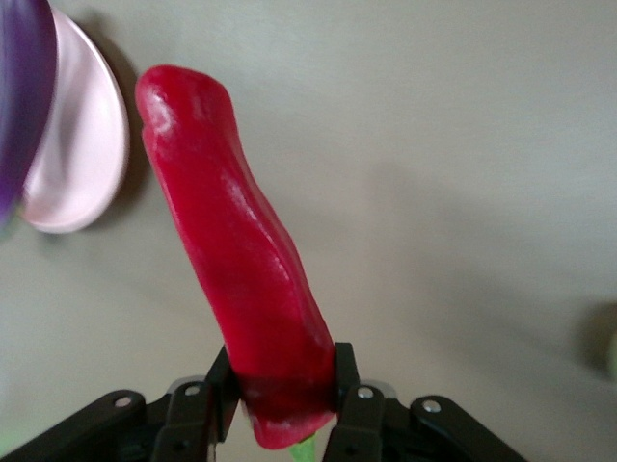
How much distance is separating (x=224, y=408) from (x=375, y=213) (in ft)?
0.654

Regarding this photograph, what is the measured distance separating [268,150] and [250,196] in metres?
0.206

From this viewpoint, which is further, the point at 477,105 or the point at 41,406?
the point at 41,406

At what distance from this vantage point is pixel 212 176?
0.335 ft

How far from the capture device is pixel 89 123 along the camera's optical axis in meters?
0.334

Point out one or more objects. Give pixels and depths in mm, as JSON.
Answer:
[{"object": "red chili pepper", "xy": [236, 279], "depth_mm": 113}]

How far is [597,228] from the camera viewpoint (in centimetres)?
25.4

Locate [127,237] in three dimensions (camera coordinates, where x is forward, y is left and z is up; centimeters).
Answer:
(36.3, 17.9, -0.2)

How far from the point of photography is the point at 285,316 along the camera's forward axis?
4.71 inches

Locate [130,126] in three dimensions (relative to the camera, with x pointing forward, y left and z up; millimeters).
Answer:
(331, 161, 97)

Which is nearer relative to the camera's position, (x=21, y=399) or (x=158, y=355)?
(x=158, y=355)

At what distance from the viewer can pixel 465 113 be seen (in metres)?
0.259

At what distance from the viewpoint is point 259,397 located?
130 millimetres

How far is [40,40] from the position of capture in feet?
0.944

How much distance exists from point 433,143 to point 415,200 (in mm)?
43

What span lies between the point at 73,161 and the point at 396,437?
0.369m

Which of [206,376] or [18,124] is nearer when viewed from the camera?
[206,376]

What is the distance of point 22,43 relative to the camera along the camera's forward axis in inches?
11.03
